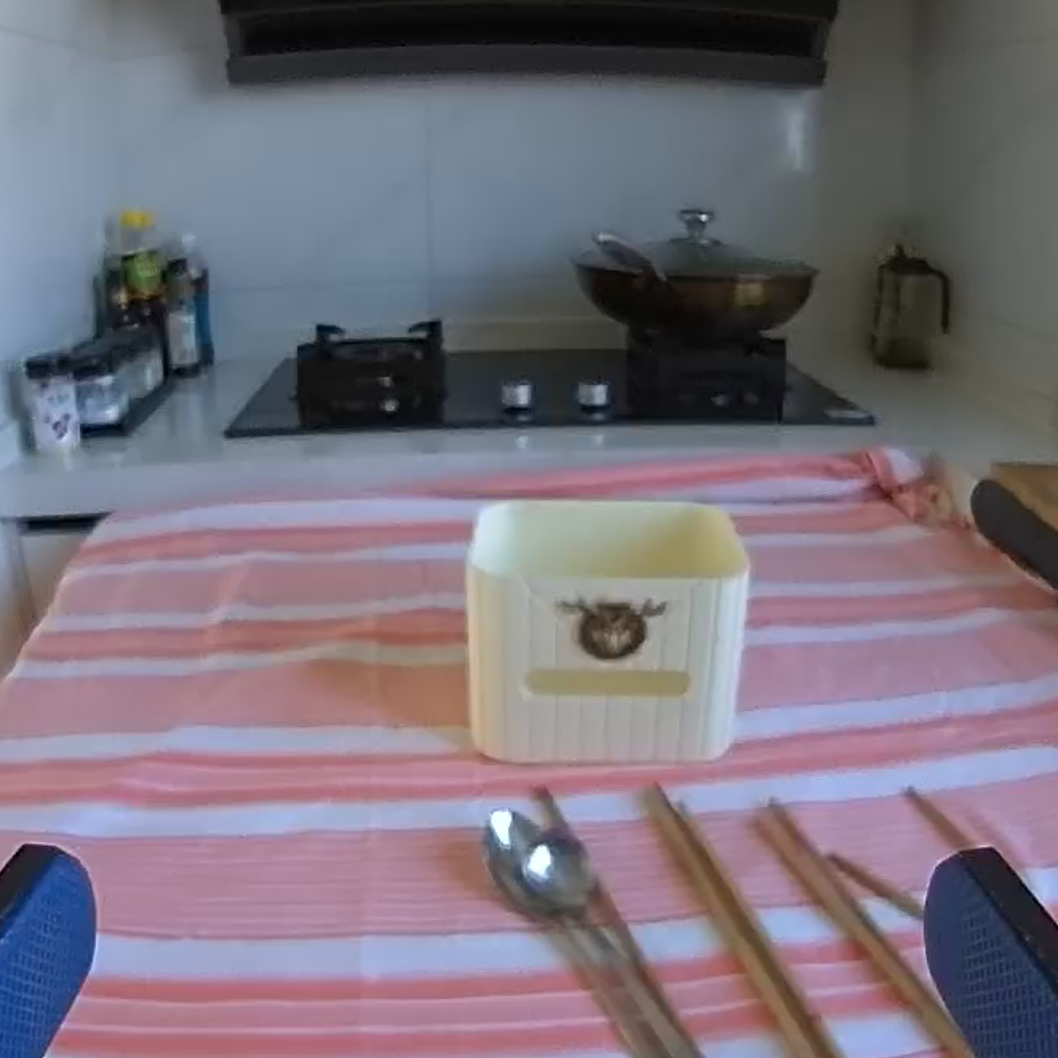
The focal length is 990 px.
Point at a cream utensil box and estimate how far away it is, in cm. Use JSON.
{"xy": [608, 616], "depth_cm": 54.7}
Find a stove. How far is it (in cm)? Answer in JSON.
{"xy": [341, 384], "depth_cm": 118.8}
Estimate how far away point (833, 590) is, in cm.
80.3
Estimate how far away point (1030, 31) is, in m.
1.015
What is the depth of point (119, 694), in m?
0.661
